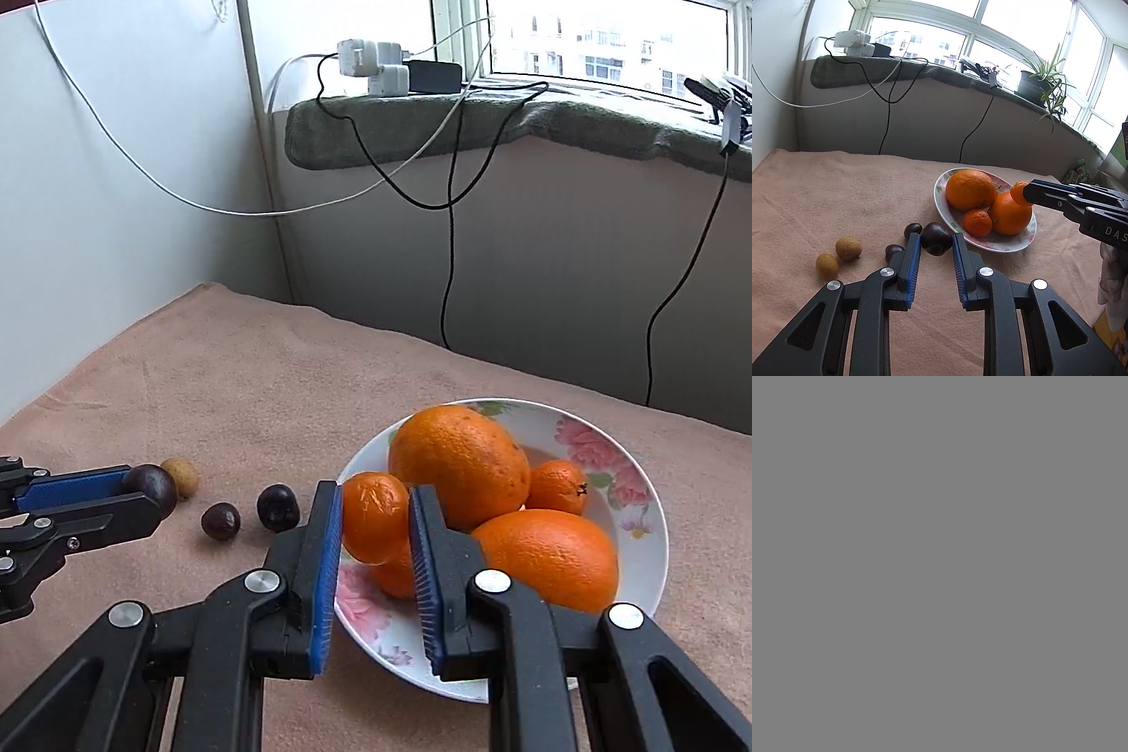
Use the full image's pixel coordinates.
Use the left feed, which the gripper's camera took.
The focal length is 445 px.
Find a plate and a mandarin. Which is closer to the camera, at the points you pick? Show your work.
Plate: at (642, 528), depth ~ 18.9 cm
Mandarin: at (376, 526), depth ~ 12.4 cm
Compare the depths: 12.4 < 18.9
Closer: mandarin
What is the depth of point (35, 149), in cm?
27.7
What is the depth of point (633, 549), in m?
0.185
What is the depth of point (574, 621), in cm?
6.8
